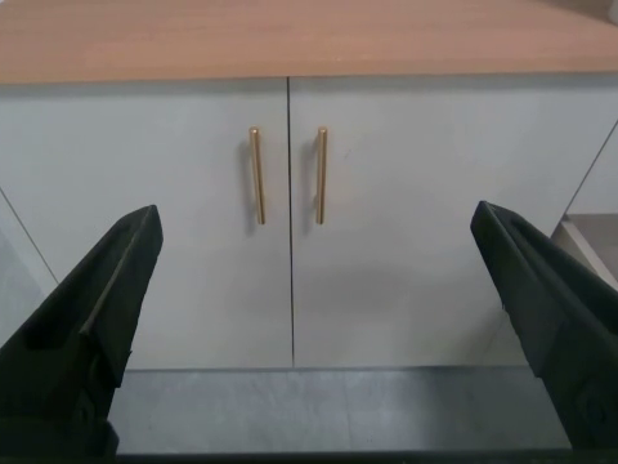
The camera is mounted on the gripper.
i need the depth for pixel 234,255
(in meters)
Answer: 0.651 m.
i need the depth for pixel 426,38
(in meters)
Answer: 0.487 m.
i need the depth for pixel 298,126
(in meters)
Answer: 0.495 m.
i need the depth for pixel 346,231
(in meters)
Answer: 0.623 m.
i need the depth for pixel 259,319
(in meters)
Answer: 0.775 m.
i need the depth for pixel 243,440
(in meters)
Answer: 0.900 m.
